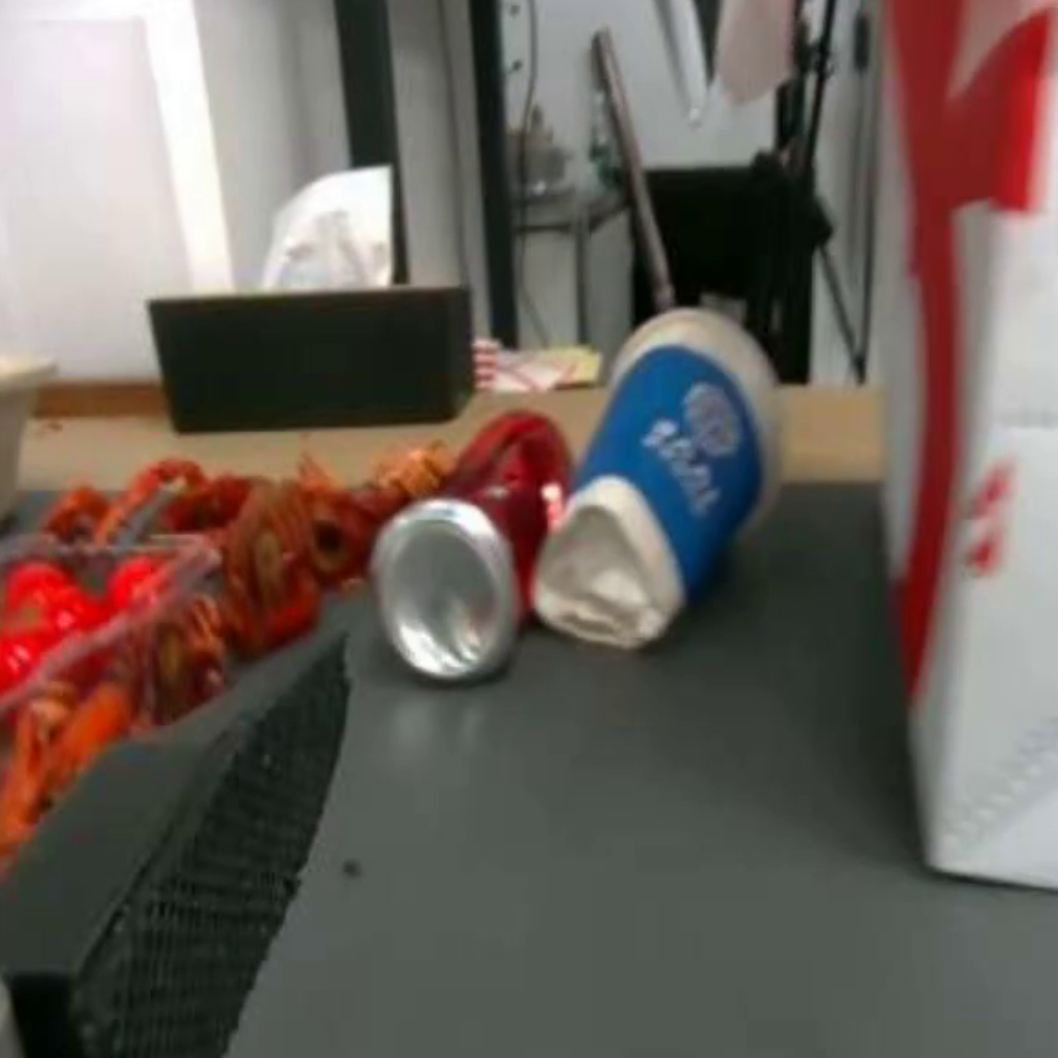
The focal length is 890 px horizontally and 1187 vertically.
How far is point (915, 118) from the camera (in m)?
0.263
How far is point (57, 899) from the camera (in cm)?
7.6
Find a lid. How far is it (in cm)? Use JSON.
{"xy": [443, 564], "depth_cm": 34.0}
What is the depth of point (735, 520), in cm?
40.0
